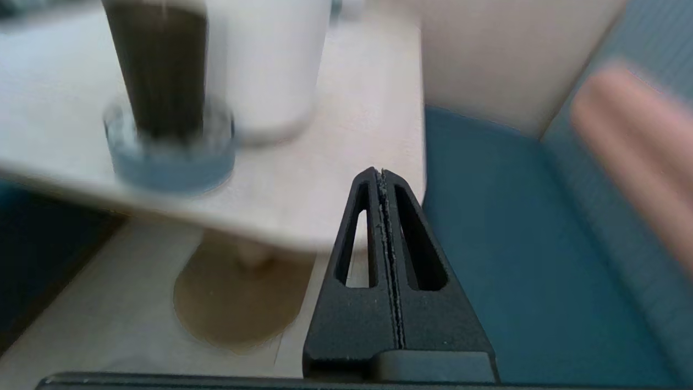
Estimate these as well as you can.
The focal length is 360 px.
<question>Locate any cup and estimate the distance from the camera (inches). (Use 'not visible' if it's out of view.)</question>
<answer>x=160, y=69, 11.4 inches</answer>
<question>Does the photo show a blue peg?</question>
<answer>No</answer>
